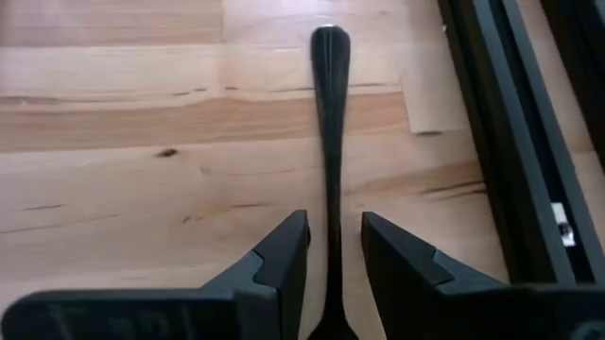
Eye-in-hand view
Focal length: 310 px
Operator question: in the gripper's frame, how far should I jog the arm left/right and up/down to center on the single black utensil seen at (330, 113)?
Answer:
0.2 cm left, then 3.5 cm up
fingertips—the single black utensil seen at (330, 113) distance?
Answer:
3.9 cm
